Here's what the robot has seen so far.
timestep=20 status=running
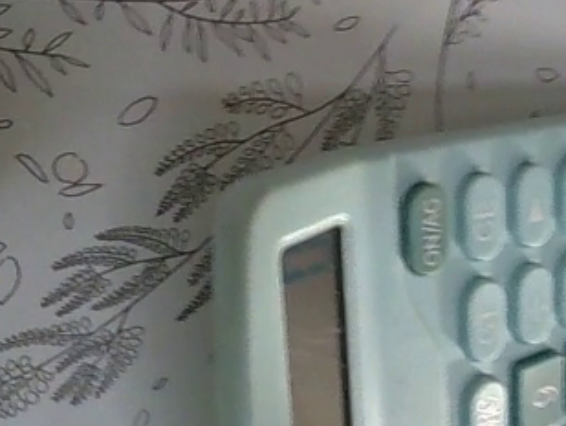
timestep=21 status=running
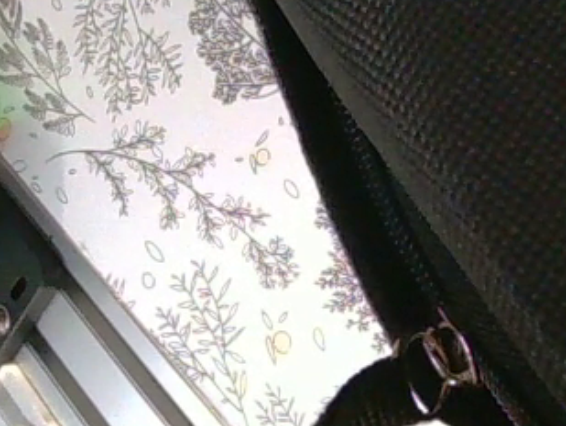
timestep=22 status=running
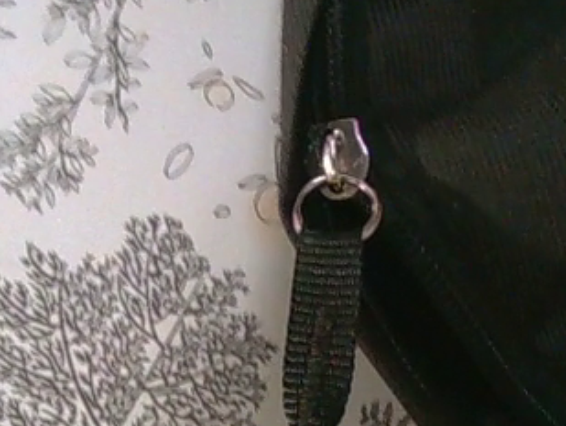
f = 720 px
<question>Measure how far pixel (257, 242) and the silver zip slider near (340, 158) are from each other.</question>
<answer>Around 5.4 centimeters</answer>
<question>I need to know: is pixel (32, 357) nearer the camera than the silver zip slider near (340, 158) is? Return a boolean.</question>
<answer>False</answer>
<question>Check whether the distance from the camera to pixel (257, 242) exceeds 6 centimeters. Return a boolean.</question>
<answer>True</answer>
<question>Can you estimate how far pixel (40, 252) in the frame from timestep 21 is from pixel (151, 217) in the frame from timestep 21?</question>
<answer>Around 5.6 centimeters</answer>
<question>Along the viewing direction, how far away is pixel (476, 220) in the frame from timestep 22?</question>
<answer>Around 12.1 centimeters</answer>
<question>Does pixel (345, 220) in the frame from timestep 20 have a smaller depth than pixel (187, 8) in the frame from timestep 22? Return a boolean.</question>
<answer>True</answer>
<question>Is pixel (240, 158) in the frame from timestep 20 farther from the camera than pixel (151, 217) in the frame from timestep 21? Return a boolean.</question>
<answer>False</answer>
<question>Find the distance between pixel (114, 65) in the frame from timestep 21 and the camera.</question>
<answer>Around 29.2 centimeters</answer>
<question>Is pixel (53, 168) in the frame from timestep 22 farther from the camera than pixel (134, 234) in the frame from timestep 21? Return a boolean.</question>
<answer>False</answer>
